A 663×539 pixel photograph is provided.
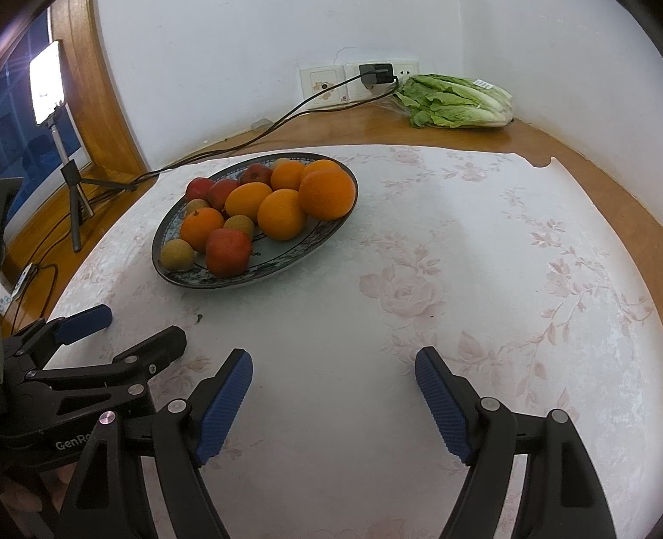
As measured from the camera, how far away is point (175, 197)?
280 millimetres

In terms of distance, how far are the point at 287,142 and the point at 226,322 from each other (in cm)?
29.4

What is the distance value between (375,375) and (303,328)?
0.151 feet

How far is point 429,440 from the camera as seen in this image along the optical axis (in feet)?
0.30

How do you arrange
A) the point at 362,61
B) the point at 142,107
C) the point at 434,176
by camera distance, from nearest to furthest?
the point at 434,176
the point at 142,107
the point at 362,61

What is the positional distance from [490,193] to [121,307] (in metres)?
0.33

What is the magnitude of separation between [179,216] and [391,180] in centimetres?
20.0

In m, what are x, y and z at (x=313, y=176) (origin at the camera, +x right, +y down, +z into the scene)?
(-0.010, -0.053, 0.146)

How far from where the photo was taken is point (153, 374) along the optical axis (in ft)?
0.34

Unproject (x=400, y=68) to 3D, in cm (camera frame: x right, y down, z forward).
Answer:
(14.4, -43.3, 43.8)

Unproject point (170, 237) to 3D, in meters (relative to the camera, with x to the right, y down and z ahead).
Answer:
(-0.140, -0.029, 0.201)

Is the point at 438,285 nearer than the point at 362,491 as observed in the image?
No

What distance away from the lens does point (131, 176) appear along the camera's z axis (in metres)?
0.38

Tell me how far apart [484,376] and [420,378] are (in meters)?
0.04

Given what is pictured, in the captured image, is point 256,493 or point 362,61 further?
point 362,61

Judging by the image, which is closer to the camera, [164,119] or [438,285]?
[438,285]

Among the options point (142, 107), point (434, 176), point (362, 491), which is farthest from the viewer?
point (142, 107)

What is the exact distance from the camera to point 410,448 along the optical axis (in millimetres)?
92

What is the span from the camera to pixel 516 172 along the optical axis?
220 mm

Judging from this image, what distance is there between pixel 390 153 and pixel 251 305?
220 mm

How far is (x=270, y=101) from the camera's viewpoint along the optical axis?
0.42m

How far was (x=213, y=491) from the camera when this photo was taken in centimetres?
8.2

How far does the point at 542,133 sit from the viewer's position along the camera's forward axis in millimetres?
351
